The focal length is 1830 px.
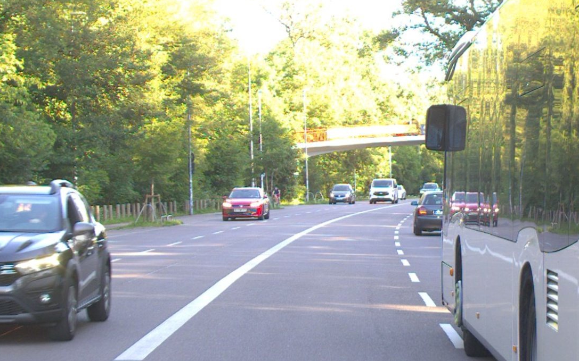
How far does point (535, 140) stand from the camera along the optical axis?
11.4m

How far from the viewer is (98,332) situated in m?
18.6

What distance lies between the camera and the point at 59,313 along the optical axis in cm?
1792

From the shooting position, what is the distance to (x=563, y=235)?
957 centimetres

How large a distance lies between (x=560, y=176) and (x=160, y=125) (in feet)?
197

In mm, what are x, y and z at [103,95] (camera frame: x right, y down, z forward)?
(-6881, -3112, 67636)

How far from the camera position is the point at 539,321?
10882 millimetres

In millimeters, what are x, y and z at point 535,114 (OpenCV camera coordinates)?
(1535, -412, 11364)

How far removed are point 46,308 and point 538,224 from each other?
7.92m

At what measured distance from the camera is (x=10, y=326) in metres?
17.9

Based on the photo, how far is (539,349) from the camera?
10.8 metres

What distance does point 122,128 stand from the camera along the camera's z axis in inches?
2734

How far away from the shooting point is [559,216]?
995 centimetres

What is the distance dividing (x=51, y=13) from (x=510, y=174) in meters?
55.7

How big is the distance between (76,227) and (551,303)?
10.8 meters

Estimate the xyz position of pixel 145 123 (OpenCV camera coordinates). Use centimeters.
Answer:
(-548, -217, 6933)

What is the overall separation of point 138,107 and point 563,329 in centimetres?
6239
